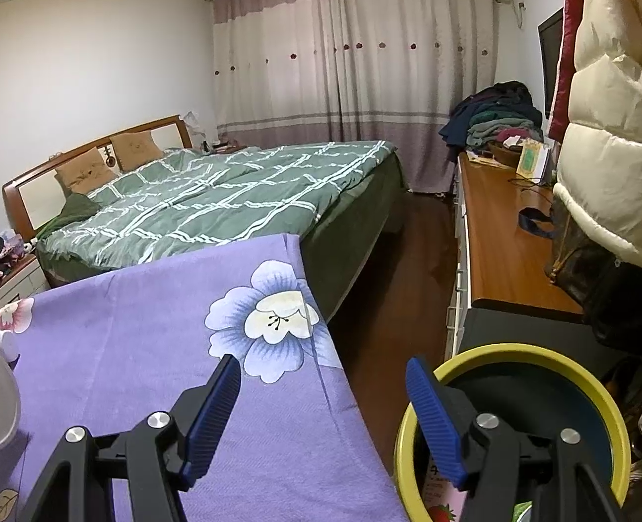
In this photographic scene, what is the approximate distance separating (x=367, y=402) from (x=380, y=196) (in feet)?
3.39

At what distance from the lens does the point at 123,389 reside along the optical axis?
19.8 cm

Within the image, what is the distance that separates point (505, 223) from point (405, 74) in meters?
2.19

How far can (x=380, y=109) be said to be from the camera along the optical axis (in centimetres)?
255.2

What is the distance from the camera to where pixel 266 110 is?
294.4 cm

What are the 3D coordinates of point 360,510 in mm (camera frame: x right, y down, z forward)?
(21, 129, 118)

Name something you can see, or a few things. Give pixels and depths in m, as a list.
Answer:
- bin (514, 356): 0.253 m

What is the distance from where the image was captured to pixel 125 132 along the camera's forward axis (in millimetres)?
2121

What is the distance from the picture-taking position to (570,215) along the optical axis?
47.3cm

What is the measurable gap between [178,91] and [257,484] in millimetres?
3409

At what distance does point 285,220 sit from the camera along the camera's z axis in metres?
0.88

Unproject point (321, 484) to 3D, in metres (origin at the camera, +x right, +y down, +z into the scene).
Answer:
(0.000, 0.122, 0.135)

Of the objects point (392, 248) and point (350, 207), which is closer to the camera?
point (350, 207)

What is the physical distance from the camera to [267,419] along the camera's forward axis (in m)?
0.18

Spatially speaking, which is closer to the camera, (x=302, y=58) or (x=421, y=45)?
(x=421, y=45)

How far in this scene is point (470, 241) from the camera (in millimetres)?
733

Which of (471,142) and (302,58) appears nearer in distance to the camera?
(471,142)

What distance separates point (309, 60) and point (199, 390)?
10.464 feet
